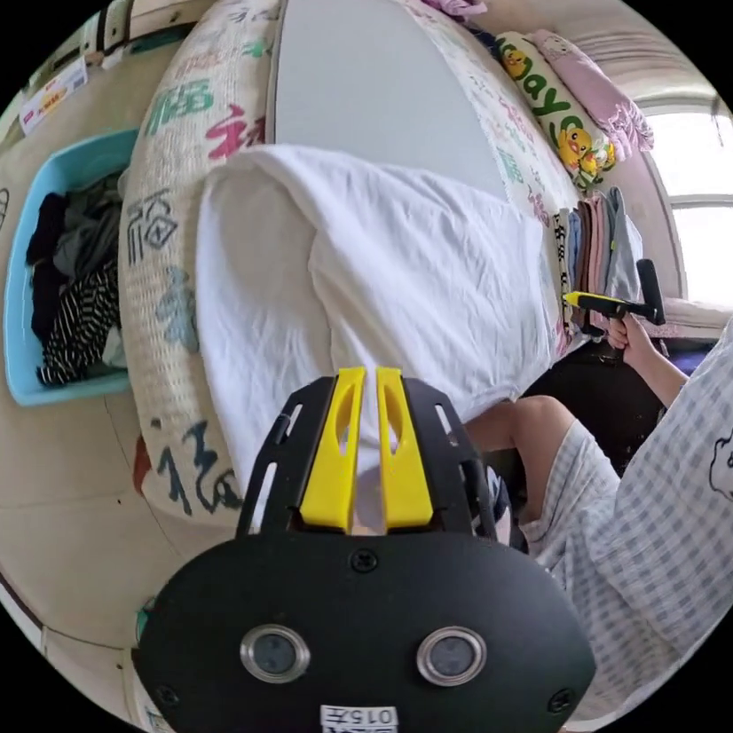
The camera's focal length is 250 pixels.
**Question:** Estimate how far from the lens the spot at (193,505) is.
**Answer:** About 197 millimetres from the camera.

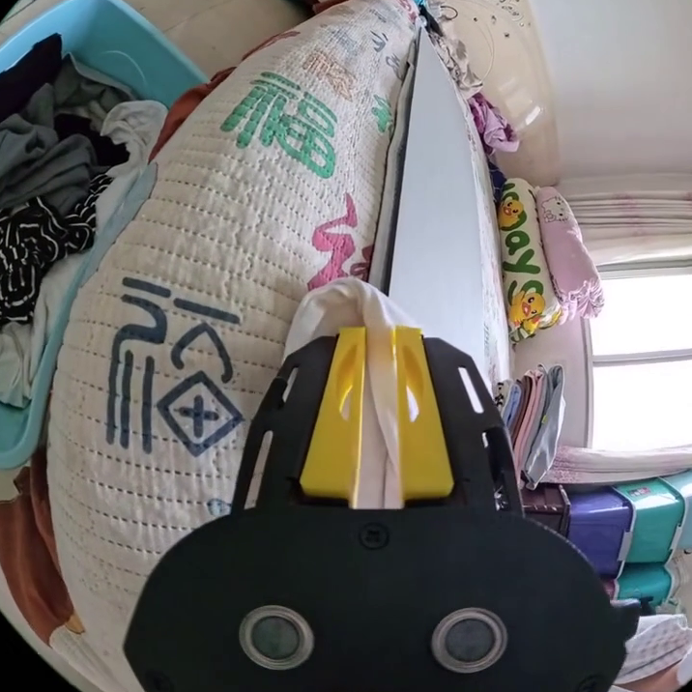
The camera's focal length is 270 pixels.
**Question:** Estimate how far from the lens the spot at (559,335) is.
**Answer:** About 1629 millimetres from the camera.

